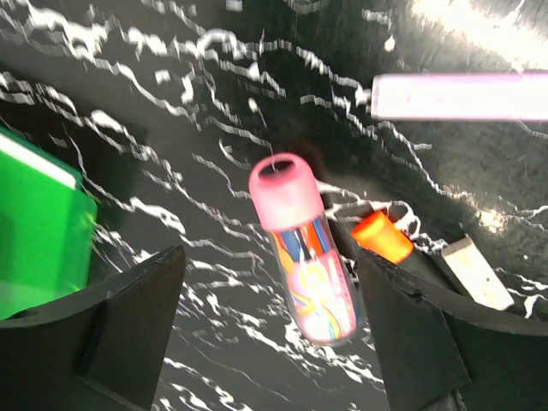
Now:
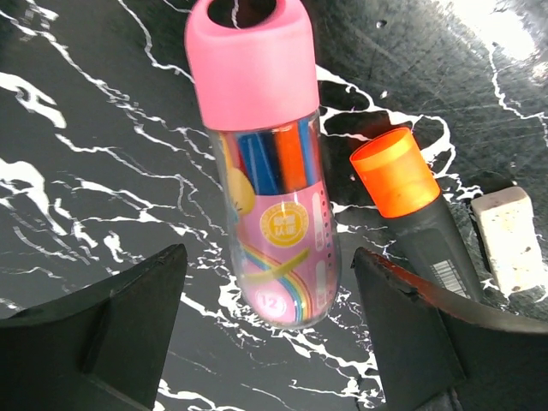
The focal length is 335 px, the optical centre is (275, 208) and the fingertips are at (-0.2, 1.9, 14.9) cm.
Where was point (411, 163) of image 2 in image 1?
[387, 233]
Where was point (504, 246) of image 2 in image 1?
[471, 278]
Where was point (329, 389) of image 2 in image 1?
[380, 408]
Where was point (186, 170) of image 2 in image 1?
[255, 249]
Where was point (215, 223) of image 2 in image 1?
[276, 281]
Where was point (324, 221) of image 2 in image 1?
[339, 273]
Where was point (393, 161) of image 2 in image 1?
[376, 233]
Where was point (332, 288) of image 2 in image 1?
[352, 317]
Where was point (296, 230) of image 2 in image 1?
[321, 281]
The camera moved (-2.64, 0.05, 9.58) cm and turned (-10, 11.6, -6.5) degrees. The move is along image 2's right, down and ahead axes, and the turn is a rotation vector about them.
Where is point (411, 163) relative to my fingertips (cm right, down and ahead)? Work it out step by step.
In image 1: (387, 233)
Lens distortion: small
Without the rotation = (387, 233) rotated by (10, -11.6, 6.5) degrees = (315, 183)
Disparity in x = 315 - 411 = -96 px
Pixels from centre = 315 - 275 = 40 px
Depth = (focal length * move right - pixels from centre * move ahead) / disparity = (335 * (-2.64) - 40 * 9.58) / (-96) = (-884.4 - 383.2) / (-96) = -1267.6 / (-96) = 13.2 cm
Right of the camera = (x - centre x) * depth / focal length = (411 - 275) * 13.2 / 335 = 5.4 cm
Down from the camera = (y - centre y) * depth / focal length = (163 - 208) * 13.2 / 335 = -1.8 cm
Offset = (right, down, depth) - fingertips = (5.4, -1.8, 13.2) - (-0.2, 1.9, 14.9) = (5.6, -3.7, -1.7) cm
Between the fingers? no
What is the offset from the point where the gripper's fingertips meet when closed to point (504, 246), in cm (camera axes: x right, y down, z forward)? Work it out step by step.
In image 1: (471, 278)
Lens distortion: small
Without the rotation = (471, 278) rotated by (10, -11.6, 6.5) degrees = (380, 231)
Disparity in x = 380 - 504 = -124 px
Pixels from centre = 380 - 275 = 105 px
Depth = (focal length * move right - pixels from centre * move ahead) / disparity = (335 * (-2.64) - 105 * 9.58) / (-124) = (-884.4 - 1005.9) / (-124) = -1890.3 / (-124) = 15.2 cm
Right of the camera ~ 10.6 cm
Down from the camera ~ 1.7 cm
Offset = (right, down, depth) - fingertips = (10.6, 1.7, 15.2) - (-0.2, 1.9, 14.9) = (10.8, -0.2, 0.3) cm
Between the fingers? no
